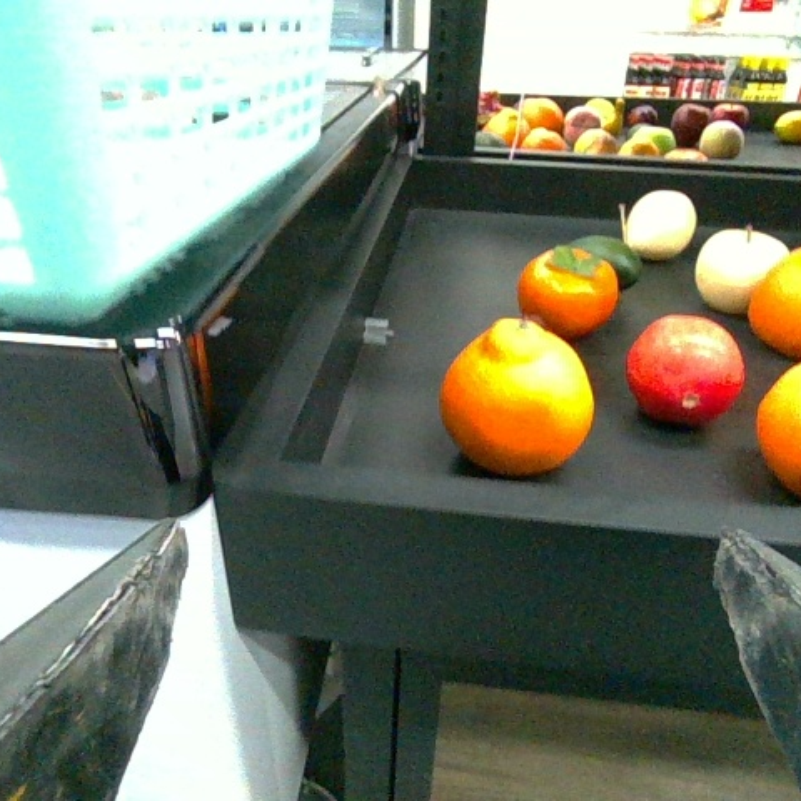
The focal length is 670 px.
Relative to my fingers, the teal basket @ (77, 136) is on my left.
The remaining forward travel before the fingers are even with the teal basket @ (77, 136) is 0.115 meters.
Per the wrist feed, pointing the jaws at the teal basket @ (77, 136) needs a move up.
